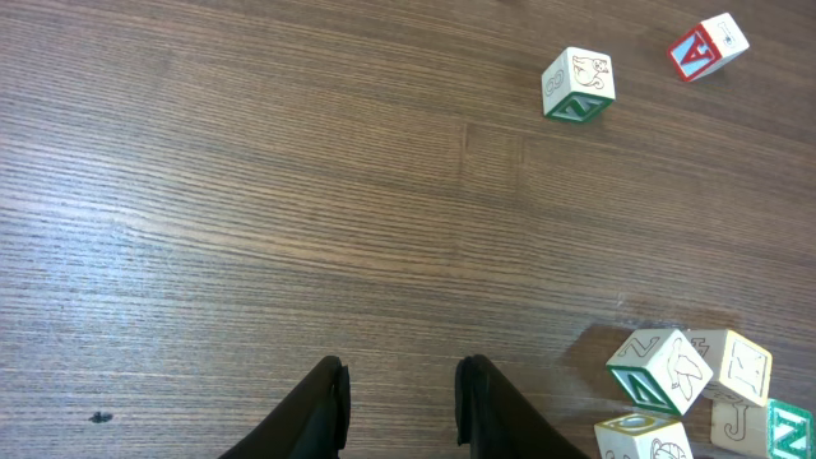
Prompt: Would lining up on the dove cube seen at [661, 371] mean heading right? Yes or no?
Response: yes

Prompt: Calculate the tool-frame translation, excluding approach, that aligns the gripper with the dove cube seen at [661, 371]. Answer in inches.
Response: right 4.8 inches and down 3.0 inches

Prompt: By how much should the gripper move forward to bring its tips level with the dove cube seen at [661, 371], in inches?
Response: about 3.1 inches

